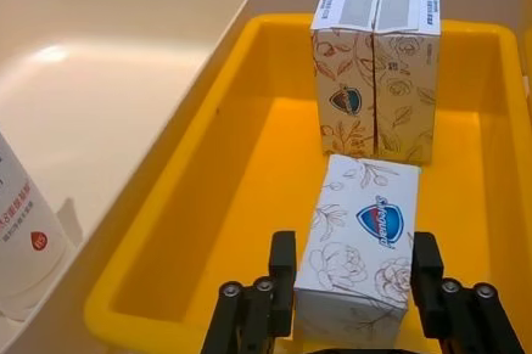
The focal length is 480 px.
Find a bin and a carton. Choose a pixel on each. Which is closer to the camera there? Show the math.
Bin: pixel (240, 179), depth ≈ 31.6 cm
Carton: pixel (408, 29), depth ≈ 25.2 cm
Depths: 25.2 < 31.6
Answer: carton
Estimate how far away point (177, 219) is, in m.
0.23
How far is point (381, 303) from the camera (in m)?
0.15
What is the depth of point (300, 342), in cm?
16.4
